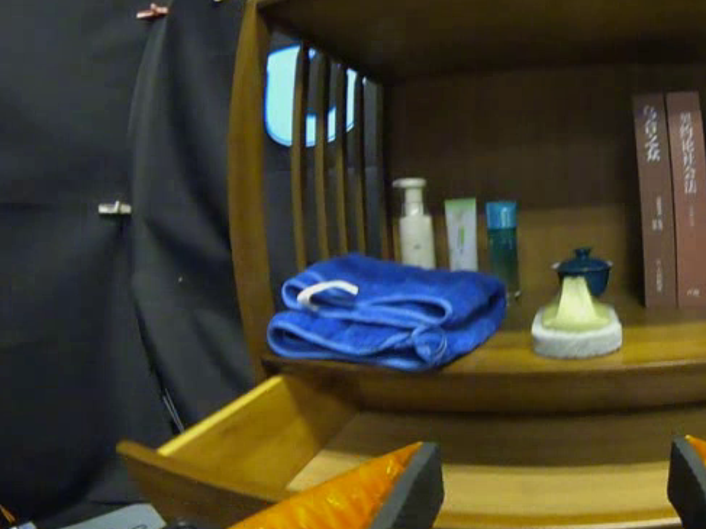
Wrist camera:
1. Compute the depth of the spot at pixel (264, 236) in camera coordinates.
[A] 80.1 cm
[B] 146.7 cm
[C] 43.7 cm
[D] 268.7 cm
C
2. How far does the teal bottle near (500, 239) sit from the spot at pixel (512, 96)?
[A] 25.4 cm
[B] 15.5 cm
A
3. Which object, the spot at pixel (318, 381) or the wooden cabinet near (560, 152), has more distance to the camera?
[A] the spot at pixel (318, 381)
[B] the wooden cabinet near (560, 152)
B
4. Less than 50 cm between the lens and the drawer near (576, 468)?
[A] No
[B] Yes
B
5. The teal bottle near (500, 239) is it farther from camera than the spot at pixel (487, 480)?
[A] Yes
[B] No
A
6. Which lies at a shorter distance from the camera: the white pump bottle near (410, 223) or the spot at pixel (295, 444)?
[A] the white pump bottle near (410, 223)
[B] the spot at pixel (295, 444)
B
